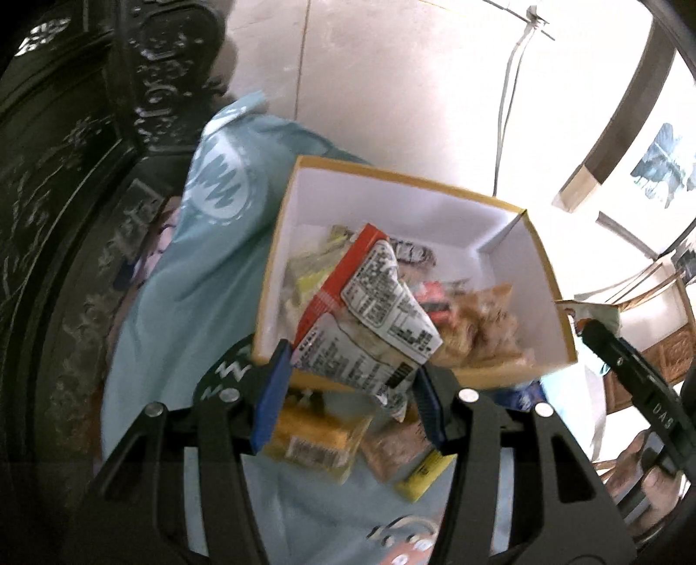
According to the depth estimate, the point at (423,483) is 205 millimeters from the camera.
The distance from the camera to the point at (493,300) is 261 millimeters.
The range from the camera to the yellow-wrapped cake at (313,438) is 202 millimeters.
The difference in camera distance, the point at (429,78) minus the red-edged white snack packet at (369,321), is 158 millimeters.
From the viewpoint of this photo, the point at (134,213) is 245 millimeters away.
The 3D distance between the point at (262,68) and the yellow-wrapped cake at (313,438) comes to 409 millimeters.
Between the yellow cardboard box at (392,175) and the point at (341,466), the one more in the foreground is the point at (341,466).
